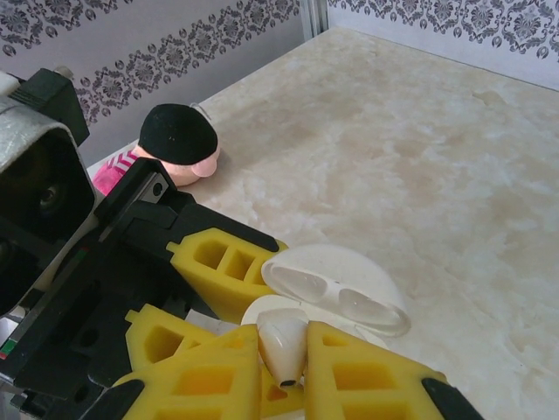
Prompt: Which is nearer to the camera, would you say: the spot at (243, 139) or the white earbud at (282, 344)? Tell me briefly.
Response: Should be the white earbud at (282, 344).

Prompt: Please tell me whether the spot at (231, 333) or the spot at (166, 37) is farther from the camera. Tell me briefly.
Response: Looks like the spot at (166, 37).

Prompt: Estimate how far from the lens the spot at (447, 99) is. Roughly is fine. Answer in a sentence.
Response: It's roughly 0.48 m from the lens.

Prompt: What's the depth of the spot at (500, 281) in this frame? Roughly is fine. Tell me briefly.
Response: About 0.31 m from the camera.

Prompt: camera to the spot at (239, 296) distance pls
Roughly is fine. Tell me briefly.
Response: Approximately 0.12 m.

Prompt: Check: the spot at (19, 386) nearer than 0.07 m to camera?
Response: no

